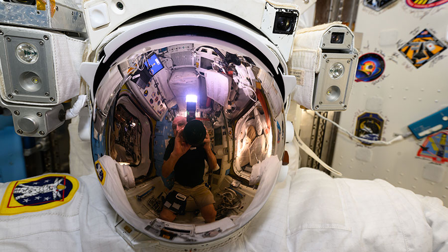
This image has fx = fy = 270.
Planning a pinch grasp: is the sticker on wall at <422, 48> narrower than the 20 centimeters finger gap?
Yes
